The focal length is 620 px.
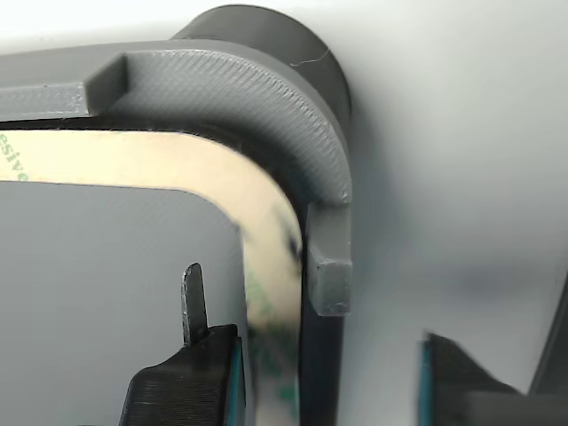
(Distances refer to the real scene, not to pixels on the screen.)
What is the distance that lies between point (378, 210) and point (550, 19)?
8.0 centimetres

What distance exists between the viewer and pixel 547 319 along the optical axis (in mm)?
200

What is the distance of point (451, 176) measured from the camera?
17.6cm

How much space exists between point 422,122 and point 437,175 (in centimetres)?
1.7

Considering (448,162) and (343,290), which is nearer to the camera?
(343,290)

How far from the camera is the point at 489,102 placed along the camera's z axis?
162 mm

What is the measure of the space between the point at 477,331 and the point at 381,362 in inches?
1.44

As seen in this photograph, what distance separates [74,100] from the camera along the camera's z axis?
9.4 centimetres

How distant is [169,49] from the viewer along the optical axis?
109 mm

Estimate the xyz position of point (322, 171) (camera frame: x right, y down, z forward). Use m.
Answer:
(0.006, -0.011, 0.120)

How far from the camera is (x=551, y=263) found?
188 mm

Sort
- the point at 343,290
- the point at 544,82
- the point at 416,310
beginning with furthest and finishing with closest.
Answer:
1. the point at 416,310
2. the point at 544,82
3. the point at 343,290

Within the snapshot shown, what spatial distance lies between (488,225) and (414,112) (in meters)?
0.04

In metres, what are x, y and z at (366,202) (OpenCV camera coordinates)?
(0.022, -0.007, 0.183)

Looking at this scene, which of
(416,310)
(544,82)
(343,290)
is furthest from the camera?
(416,310)

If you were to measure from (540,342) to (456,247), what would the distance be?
0.06 metres

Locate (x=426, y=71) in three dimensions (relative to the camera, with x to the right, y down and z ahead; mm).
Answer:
(36, -43, 160)

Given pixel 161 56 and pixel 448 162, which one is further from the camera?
pixel 448 162

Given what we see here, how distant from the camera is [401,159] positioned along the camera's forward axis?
0.17 metres

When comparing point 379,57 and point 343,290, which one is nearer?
point 343,290

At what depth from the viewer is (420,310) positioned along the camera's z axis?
0.20 metres

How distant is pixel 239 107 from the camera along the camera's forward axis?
114mm

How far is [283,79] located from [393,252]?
0.09m
